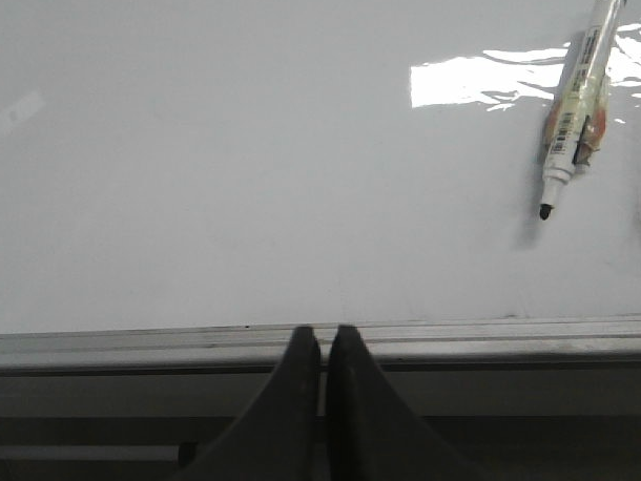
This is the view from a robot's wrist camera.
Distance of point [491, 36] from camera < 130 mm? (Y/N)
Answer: N
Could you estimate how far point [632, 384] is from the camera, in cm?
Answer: 27.2 cm
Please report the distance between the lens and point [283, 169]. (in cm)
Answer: 30.7 cm
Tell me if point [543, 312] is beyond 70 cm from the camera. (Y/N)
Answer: N
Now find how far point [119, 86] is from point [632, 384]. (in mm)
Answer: 344 mm
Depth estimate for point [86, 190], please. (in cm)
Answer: 31.9 cm
